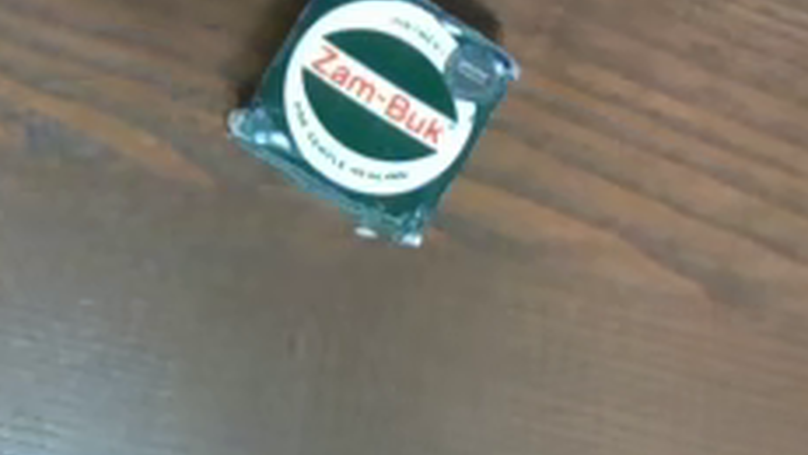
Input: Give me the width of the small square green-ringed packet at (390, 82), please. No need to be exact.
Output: 6 cm.
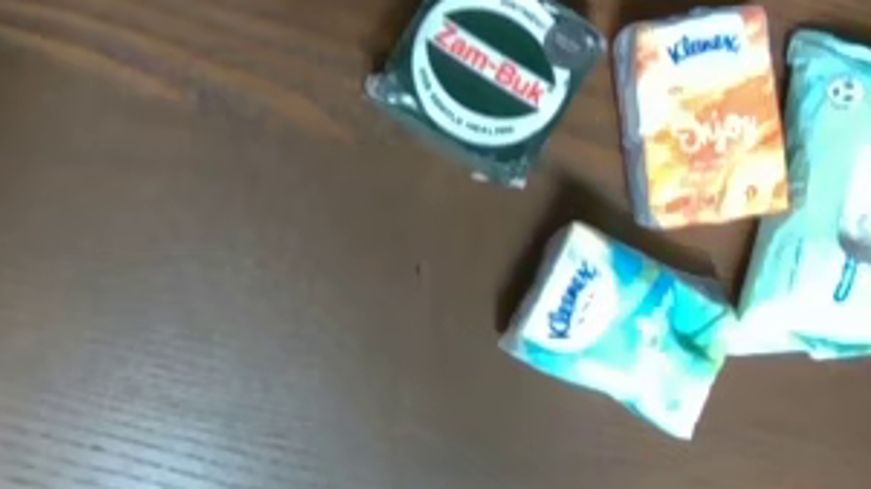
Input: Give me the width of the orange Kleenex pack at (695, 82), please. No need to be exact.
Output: 5 cm.
